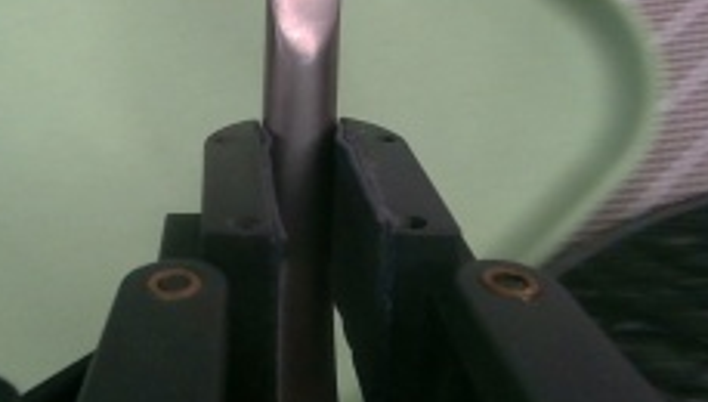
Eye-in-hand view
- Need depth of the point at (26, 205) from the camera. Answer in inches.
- Roughly 6.7 inches.
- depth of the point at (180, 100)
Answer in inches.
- 7.0 inches or so.
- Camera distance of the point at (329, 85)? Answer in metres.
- Looks like 0.098 metres.
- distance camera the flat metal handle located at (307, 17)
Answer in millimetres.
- The depth is 95 millimetres.
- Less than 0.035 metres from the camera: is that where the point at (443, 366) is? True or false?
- False.
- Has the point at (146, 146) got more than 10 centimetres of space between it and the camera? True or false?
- True.
